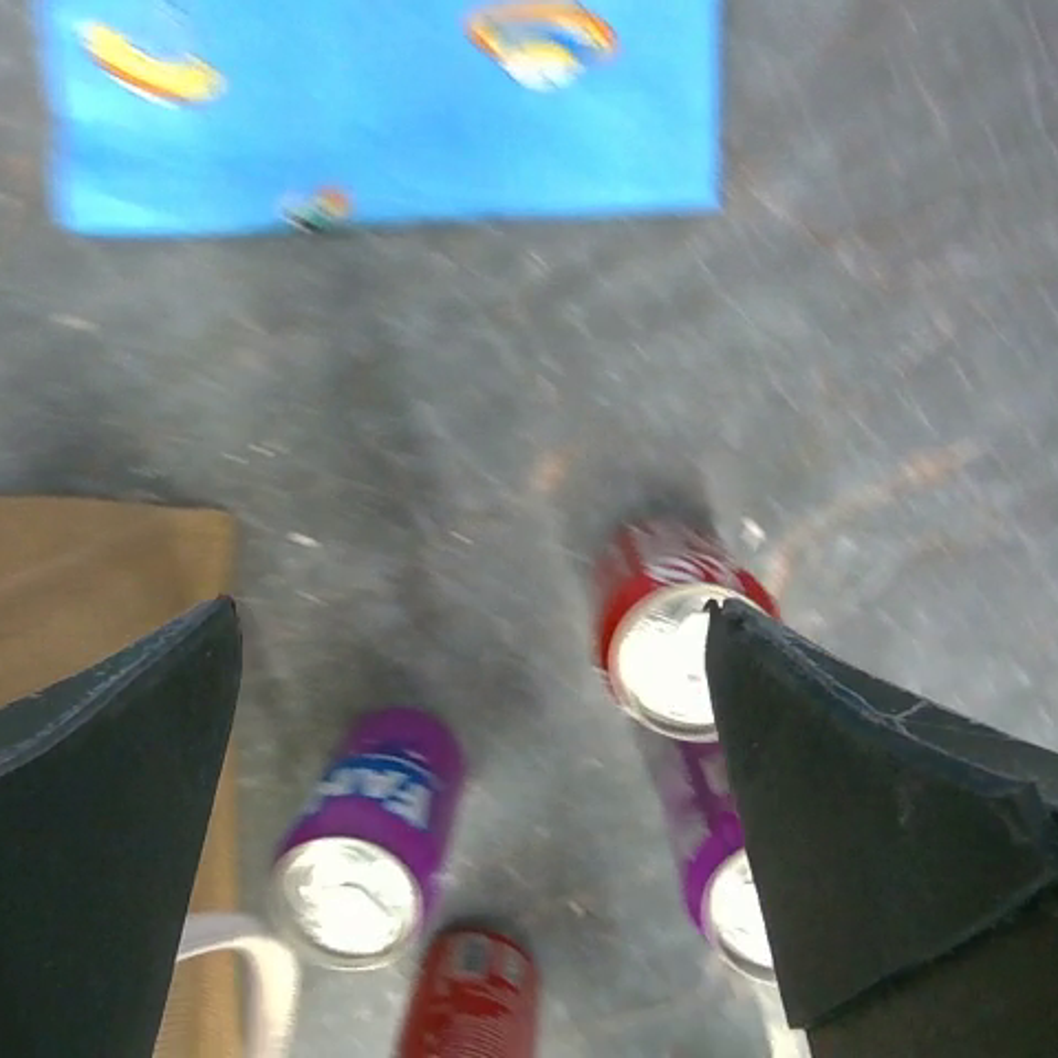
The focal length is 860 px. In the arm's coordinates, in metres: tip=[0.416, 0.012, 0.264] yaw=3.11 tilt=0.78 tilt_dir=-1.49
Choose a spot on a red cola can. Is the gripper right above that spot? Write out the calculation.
Red cola can: at (472, 1008)
Going straight down, the gripper lands at: (535, 507)
Error right in the picture ~ -0.023 m
Error up in the picture ~ -0.214 m
Picture right, in the arm's axes = (cos(yaw), sin(yaw)) = (cos(3.11), sin(3.11)) = (-1.000, 0.032)
Picture up, in the arm's axes = (-sin(yaw), cos(yaw)) = (-0.032, -1.000)
Move = error right * picture right + error up * picture up = -0.023 * (-1.000, 0.032) + (-0.214) * (-0.032, -1.000) = (0.030, 0.213) m
Goal = tip + move = (0.416, 0.012) + (0.030, 0.213) = (0.446, 0.225) m
Distance to move = sqrt(0.030**2 + 0.213**2) = 0.215 m
Lined up (within 0.02 m)? 0.215 >= 0.02, so no
